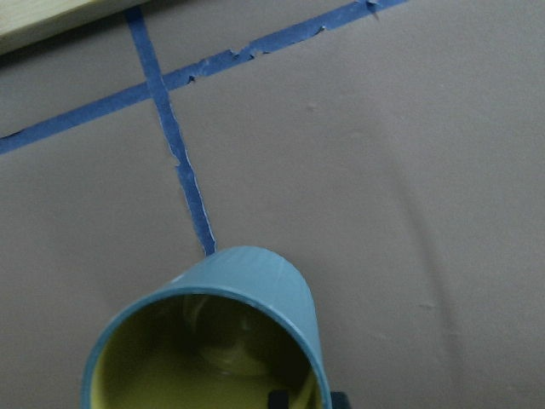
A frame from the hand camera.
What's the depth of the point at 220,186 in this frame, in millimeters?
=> ~224 millimeters
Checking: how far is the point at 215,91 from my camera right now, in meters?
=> ~0.222 meters
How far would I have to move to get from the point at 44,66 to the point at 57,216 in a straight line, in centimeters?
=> ~8.9 centimeters
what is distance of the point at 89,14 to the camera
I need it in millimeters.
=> ~221 millimeters
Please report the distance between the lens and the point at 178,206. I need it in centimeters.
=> ~22.7 centimeters
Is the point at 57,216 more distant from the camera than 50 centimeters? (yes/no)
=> no
